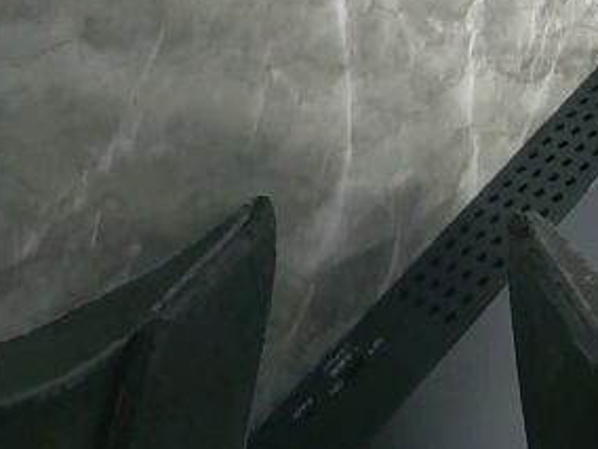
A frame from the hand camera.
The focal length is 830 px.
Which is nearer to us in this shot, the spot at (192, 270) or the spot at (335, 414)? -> Going with the spot at (192, 270).
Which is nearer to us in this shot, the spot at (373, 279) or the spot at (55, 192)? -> Going with the spot at (55, 192).
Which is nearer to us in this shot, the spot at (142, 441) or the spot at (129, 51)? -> Going with the spot at (142, 441).
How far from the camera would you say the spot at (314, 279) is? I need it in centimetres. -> Looks like 16.7cm.
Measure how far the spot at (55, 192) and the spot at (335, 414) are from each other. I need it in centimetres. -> Just about 6.4cm.
